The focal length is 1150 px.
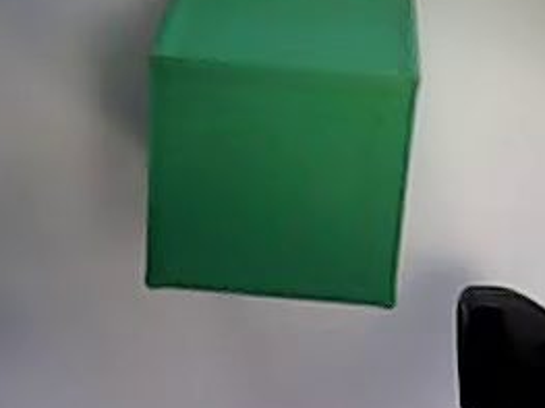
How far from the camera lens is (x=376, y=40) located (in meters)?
0.09

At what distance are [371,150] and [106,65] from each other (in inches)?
1.10

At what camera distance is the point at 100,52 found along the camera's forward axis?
0.10m

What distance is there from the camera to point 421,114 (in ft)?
0.32

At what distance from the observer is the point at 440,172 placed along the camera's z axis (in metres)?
0.10

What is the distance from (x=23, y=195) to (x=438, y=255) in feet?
0.13

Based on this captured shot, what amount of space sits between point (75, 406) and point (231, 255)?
0.123 feet

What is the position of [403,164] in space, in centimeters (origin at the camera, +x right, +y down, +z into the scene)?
(1.0, -0.3, 8.3)

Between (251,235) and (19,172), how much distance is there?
28 millimetres

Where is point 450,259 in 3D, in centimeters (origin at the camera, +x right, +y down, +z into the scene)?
(1.6, 0.5, 10.3)

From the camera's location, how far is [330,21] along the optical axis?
8.7 cm

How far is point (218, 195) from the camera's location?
0.281 ft

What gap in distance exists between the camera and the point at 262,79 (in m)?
0.08

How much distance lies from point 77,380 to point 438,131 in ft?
0.15

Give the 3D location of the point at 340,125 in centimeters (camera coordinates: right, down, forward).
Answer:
(0.5, -0.6, 8.2)

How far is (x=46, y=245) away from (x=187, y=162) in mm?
28

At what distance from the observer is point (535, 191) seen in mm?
100

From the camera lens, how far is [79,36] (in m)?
0.10
